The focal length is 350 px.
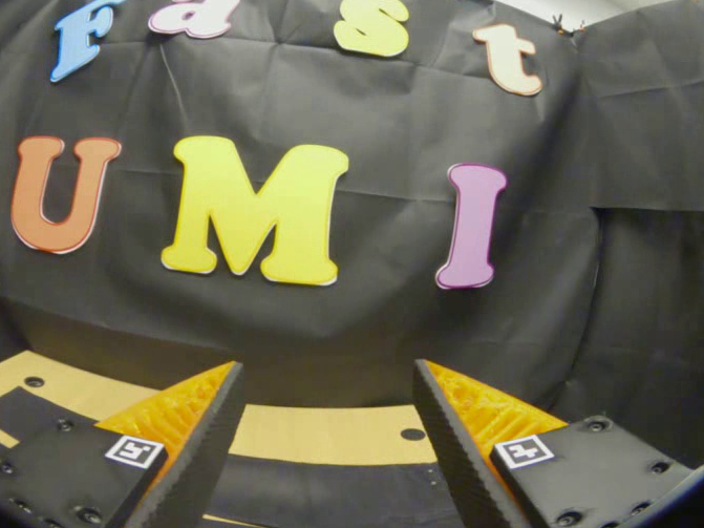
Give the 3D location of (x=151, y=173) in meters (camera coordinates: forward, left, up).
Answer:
(0.532, 0.381, 0.187)

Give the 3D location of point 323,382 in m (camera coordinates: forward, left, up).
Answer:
(0.696, 0.058, -0.298)

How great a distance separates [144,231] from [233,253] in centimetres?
18.4

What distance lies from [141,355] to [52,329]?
243 mm

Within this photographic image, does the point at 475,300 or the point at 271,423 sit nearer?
the point at 271,423

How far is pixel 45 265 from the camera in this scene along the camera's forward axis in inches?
19.31

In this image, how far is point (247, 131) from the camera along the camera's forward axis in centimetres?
56.8

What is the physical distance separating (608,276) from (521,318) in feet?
0.989

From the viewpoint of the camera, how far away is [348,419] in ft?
2.288

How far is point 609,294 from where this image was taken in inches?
28.91

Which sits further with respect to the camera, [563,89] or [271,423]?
[563,89]

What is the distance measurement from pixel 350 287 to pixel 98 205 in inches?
21.30

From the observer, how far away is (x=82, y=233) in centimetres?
50.7

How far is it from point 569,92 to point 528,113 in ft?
0.774

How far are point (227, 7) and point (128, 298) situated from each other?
0.779 m

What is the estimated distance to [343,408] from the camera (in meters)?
0.747

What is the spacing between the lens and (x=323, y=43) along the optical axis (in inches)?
23.66

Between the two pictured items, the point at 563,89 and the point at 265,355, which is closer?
the point at 265,355

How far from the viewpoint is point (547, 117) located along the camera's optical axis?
714mm

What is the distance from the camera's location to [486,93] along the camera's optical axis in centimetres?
69.6

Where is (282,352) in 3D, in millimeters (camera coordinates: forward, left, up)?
(638, 135, -202)

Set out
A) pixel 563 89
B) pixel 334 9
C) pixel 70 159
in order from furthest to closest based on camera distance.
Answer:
1. pixel 563 89
2. pixel 334 9
3. pixel 70 159

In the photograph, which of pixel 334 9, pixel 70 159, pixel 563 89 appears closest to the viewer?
pixel 70 159
